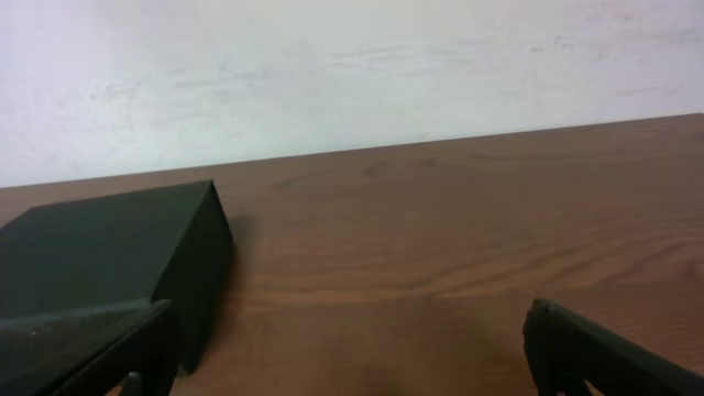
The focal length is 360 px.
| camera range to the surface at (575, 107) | 58.1 centimeters |
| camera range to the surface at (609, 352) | 6.6 centimeters |
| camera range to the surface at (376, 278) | 34.8 centimeters |
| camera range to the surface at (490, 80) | 56.6 centimeters |
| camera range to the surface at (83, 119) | 62.2 centimeters |
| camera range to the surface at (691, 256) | 32.2 centimeters |
